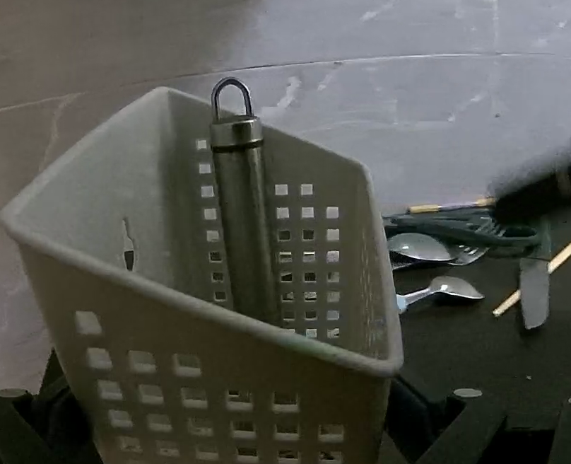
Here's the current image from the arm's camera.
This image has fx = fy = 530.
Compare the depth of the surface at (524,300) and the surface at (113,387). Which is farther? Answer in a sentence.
The more distant is the surface at (524,300).
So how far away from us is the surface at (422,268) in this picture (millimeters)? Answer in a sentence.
It's about 387 mm away.
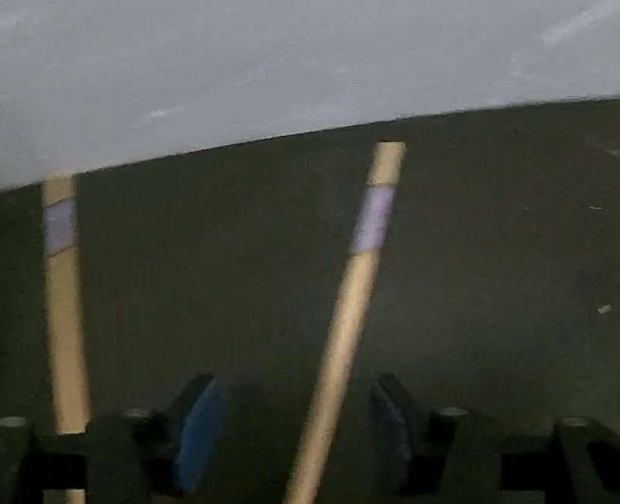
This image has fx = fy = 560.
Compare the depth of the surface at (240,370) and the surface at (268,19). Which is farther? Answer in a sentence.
The more distant is the surface at (268,19).
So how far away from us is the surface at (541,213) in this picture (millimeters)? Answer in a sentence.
It's about 217 mm away.
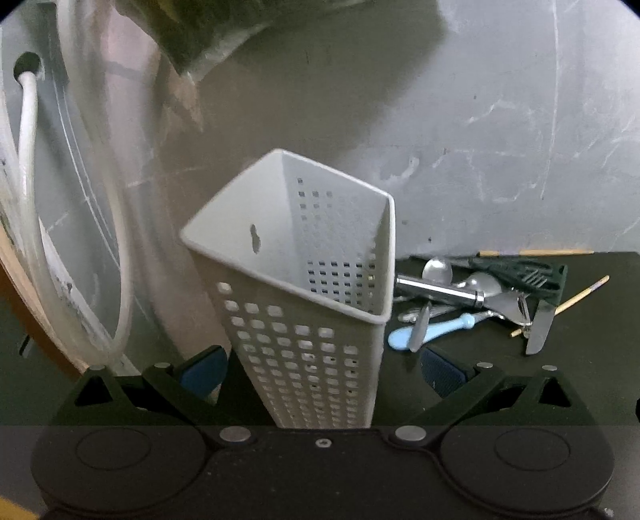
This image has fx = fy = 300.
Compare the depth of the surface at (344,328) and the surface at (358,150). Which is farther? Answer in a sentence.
The more distant is the surface at (358,150).
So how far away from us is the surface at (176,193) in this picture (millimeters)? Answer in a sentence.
It's about 322 mm away.
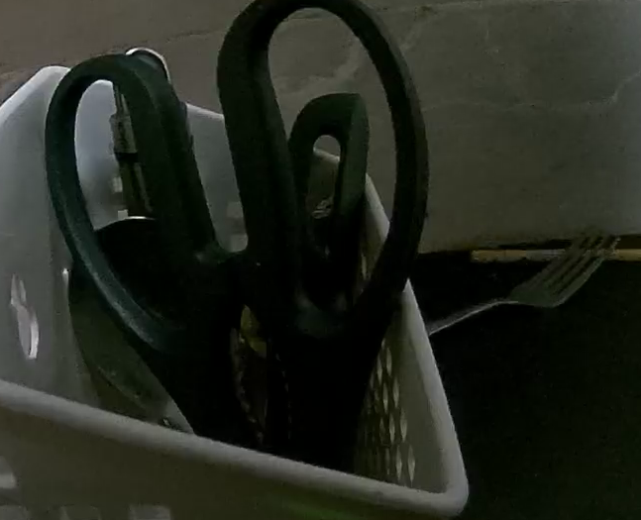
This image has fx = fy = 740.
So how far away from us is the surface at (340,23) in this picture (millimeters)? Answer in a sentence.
It's about 355 mm away.
